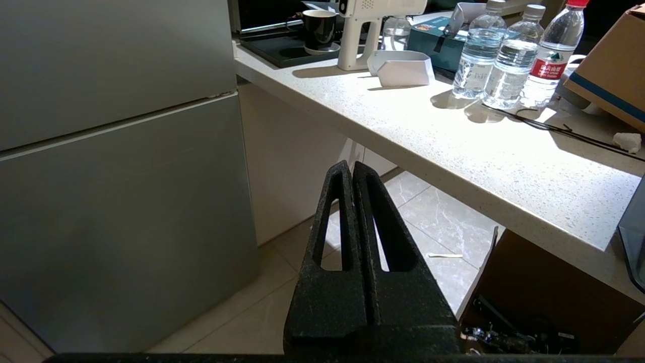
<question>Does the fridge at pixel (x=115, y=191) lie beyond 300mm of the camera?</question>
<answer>Yes.</answer>
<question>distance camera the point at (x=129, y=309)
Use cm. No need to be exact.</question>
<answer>90cm.</answer>
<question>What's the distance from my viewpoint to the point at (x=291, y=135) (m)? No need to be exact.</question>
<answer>1.13m.</answer>
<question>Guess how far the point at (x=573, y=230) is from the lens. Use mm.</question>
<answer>411mm.</answer>
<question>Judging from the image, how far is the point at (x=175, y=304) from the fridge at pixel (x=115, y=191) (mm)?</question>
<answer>473mm.</answer>
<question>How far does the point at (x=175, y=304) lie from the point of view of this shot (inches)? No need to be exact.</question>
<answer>40in.</answer>
